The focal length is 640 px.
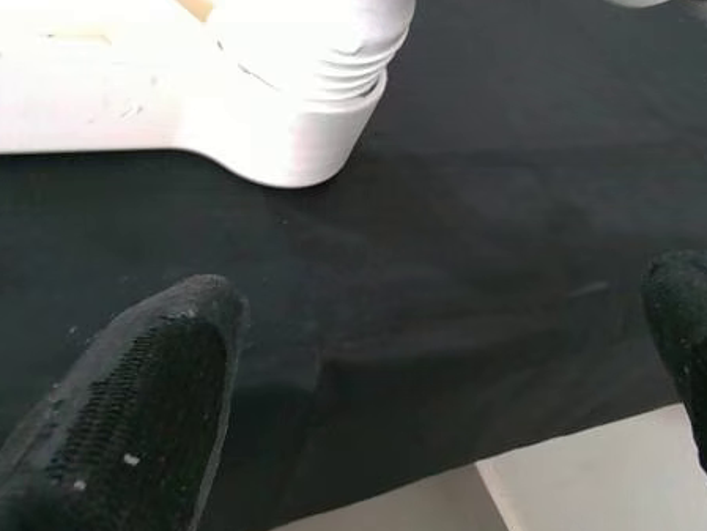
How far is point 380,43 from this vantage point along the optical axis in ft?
0.61

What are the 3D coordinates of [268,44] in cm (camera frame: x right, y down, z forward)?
(-2.6, -6.7, 19.3)

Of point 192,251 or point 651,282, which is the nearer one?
point 651,282

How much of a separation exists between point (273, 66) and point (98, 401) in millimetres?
147

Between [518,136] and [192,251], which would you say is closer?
[192,251]

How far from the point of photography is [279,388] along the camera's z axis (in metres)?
0.19

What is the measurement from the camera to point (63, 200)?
0.20 metres

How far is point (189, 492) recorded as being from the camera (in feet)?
0.26

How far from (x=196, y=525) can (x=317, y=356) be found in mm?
118

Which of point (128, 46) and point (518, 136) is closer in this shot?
point (128, 46)

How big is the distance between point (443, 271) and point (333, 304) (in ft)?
0.16

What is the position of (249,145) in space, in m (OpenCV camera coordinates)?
(-0.036, -0.041, 0.221)

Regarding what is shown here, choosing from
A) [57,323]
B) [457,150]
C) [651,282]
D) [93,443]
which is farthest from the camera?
[457,150]

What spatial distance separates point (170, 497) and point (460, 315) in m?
0.17

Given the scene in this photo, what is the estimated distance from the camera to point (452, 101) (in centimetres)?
30.4

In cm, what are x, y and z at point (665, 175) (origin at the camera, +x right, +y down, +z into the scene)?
(16.6, -4.8, 32.9)

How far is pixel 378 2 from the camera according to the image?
0.569ft

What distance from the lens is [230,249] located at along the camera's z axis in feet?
0.70

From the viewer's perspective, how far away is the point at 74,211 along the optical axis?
0.661ft

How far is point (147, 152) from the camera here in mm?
225

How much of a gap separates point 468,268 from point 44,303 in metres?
0.14

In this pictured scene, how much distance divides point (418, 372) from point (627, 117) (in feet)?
0.73

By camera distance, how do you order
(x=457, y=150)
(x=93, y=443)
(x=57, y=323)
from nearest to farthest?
(x=93, y=443) → (x=57, y=323) → (x=457, y=150)
